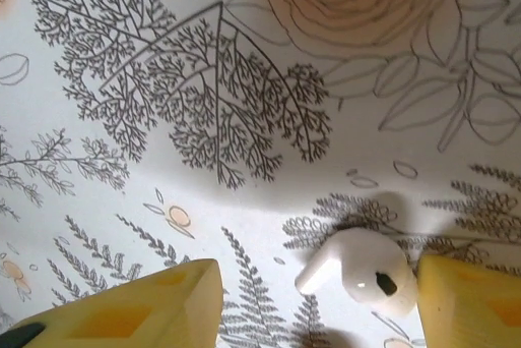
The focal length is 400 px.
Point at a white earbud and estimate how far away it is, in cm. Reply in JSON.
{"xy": [378, 279], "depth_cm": 8.9}
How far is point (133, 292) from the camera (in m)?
0.07
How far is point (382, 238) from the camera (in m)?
0.09
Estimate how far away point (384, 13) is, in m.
0.07
